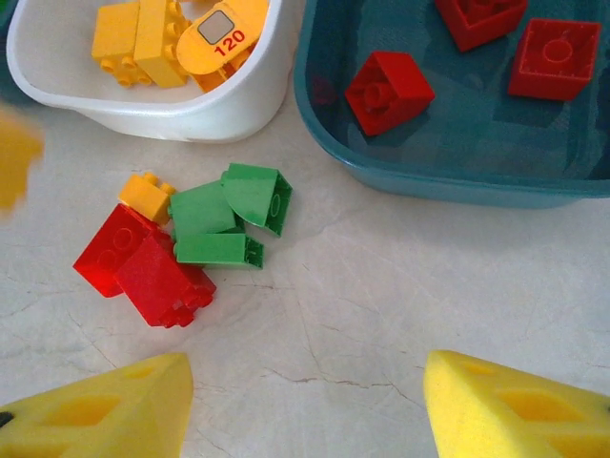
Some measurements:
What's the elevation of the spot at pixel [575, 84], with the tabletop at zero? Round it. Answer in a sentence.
It's 2 centimetres up.

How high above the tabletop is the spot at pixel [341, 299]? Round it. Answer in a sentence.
Its height is 0 centimetres.

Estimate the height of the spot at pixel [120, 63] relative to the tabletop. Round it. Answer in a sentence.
Its height is 3 centimetres.

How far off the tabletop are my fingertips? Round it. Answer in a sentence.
The drop is 11 centimetres.

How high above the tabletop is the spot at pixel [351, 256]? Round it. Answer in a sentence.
Its height is 0 centimetres.

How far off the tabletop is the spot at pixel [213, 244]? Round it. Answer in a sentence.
Its height is 3 centimetres.

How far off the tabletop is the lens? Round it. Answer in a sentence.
It's 21 centimetres up.

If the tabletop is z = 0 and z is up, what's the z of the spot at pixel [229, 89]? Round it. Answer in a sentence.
Its height is 7 centimetres.

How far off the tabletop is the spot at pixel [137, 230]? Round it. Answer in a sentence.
Its height is 2 centimetres.

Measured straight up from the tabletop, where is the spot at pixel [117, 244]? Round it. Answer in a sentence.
It's 2 centimetres up.

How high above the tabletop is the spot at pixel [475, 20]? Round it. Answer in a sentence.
Its height is 2 centimetres.

